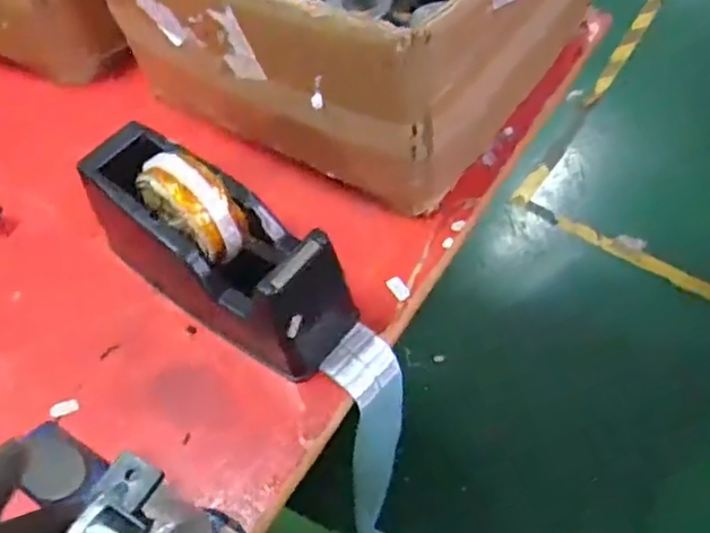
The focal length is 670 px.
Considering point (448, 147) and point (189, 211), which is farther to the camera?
point (448, 147)

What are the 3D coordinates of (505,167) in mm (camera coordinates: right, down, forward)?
(124, -81, 551)

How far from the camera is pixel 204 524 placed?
0.992 feet

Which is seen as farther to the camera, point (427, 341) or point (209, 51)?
point (427, 341)

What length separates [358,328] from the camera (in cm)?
47.0

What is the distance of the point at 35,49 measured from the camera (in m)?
0.609

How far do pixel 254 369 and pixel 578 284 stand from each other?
1.105 metres

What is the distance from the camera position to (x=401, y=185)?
0.496 metres

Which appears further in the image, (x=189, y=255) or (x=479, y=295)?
(x=479, y=295)

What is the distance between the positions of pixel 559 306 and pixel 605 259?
144 mm

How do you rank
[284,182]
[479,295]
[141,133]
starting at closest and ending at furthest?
[141,133], [284,182], [479,295]

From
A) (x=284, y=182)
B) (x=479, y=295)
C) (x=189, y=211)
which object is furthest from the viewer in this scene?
(x=479, y=295)

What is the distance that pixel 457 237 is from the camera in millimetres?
511

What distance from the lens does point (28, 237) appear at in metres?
0.547

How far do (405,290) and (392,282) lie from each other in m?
0.011

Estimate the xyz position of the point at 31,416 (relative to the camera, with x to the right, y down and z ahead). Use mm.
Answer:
(-222, 103, 461)

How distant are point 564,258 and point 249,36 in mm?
1116

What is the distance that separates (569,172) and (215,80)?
1.203 meters

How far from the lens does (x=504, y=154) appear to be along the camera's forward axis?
1.800ft

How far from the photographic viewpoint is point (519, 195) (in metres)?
1.474

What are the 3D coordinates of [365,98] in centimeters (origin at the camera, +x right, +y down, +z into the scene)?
(0.7, -10.9, 43.8)

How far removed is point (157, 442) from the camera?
443mm

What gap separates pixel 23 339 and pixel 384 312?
26.9 centimetres
